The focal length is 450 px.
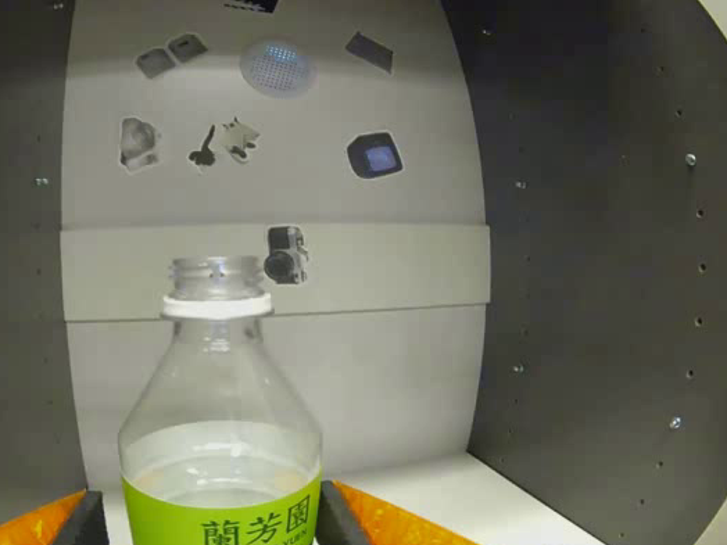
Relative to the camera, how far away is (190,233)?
28.3 cm

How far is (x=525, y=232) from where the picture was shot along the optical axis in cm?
33.2

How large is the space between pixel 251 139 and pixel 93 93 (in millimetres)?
132

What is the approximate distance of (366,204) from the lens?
0.337 meters

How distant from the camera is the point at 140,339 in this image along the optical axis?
27.1 cm

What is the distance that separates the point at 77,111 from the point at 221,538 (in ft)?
1.087

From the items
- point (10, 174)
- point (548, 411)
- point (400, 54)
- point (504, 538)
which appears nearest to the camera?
point (10, 174)

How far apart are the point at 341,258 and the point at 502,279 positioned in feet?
0.454

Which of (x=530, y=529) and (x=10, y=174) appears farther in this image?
(x=530, y=529)

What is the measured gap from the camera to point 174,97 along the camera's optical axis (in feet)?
0.955

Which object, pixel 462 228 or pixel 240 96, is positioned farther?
pixel 462 228

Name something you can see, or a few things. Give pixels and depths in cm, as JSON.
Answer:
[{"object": "pale back panel", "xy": [278, 136], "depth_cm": 31.7}]

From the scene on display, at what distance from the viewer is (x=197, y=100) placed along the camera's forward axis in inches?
11.70

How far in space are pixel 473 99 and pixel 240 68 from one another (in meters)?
0.205

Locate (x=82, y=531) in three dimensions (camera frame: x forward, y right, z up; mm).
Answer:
(92, -76, -91)

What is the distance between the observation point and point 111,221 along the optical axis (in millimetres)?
271

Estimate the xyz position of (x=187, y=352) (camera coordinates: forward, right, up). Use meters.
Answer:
(0.119, -0.050, -0.027)

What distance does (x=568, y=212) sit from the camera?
0.290 metres
